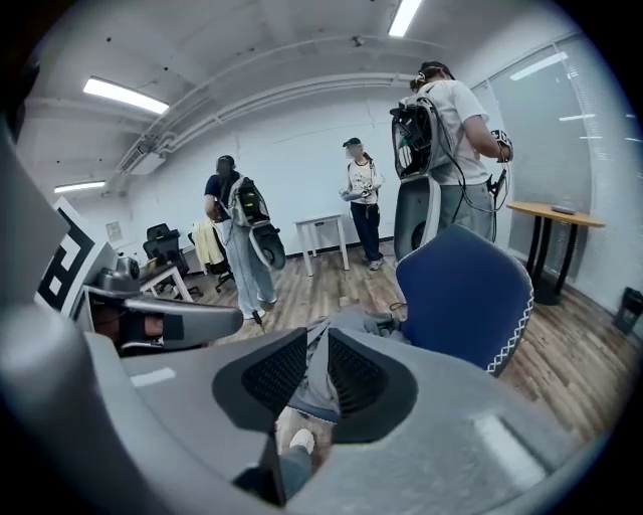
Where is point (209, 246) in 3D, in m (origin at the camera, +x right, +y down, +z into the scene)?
(-1.417, -0.095, 1.696)

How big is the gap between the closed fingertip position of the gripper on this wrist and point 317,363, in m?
0.37

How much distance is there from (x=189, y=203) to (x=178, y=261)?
1515 millimetres

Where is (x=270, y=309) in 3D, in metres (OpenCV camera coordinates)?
(-0.487, 0.546, 1.416)

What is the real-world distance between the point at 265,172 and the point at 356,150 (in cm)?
157.7

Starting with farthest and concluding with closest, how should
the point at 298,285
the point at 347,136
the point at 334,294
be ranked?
the point at 347,136, the point at 298,285, the point at 334,294

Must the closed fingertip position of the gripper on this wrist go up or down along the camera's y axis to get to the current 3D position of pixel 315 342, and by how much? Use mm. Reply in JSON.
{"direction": "down", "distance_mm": 249}

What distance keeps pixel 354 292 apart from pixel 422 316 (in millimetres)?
1144

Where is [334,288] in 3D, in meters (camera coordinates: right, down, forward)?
(0.150, 0.356, 1.564)

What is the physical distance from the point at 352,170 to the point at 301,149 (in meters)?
1.11

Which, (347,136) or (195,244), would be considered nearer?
(195,244)

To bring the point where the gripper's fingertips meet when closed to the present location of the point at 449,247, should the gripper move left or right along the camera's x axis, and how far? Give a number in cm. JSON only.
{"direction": "right", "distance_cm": 27.1}

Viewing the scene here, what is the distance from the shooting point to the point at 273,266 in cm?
131.4

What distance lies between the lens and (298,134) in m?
2.10

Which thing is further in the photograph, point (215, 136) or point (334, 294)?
point (215, 136)

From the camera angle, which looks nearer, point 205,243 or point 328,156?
point 205,243

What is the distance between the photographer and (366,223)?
171.7 centimetres

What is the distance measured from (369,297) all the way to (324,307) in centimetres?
41.6

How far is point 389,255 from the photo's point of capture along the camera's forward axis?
2008 millimetres

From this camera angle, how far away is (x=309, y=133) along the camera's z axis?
2086mm

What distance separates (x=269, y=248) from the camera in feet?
4.24

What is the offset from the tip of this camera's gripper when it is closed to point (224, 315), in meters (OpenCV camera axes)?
(-0.071, -0.003, 0.001)

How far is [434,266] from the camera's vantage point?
0.29 m

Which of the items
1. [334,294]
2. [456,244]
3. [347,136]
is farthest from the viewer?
[347,136]

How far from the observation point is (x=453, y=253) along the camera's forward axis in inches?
9.25

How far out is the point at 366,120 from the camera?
195.0 centimetres

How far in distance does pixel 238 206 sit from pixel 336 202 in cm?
170.3
